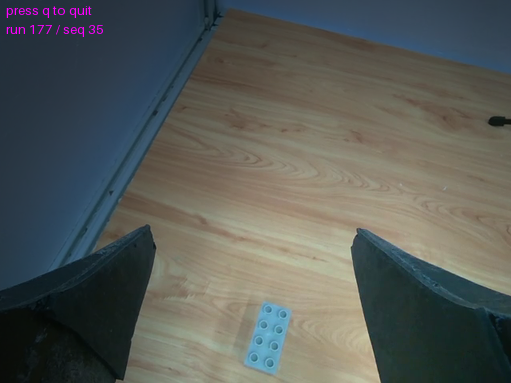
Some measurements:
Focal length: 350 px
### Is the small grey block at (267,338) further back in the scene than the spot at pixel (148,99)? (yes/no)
no

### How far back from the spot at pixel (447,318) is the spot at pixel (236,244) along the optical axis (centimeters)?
approximately 35.6cm

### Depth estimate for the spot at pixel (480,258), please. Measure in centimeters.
approximately 44.0cm

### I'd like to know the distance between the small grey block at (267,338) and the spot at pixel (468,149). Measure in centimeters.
approximately 42.4cm

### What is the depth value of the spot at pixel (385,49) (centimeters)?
approximately 63.9cm

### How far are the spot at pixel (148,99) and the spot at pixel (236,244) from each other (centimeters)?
approximately 29.9cm

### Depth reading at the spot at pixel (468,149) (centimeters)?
approximately 52.9cm

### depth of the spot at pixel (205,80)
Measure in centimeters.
approximately 57.1cm

